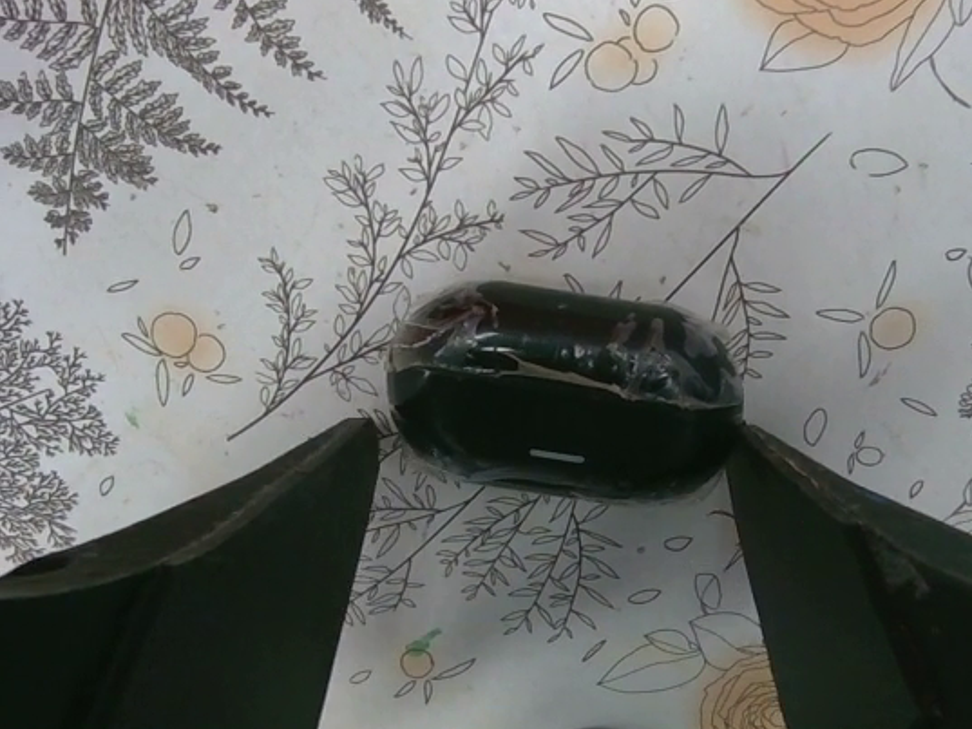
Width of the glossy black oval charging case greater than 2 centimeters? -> Yes.
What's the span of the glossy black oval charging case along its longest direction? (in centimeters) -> Approximately 6.5 centimeters.
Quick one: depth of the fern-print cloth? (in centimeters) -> Approximately 13.6 centimeters.
